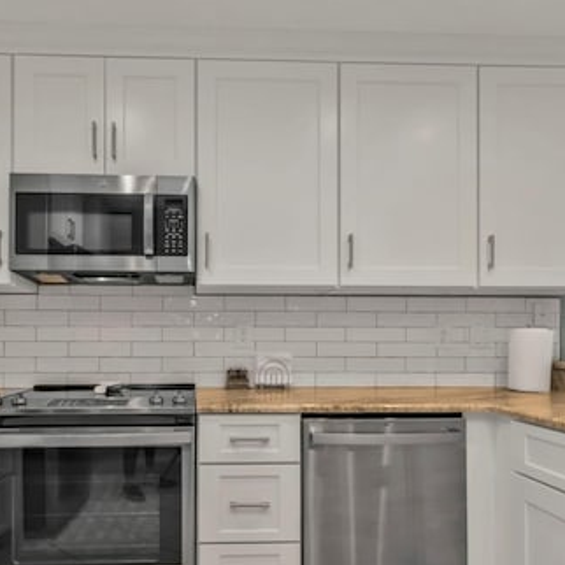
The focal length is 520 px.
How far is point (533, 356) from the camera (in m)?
2.385
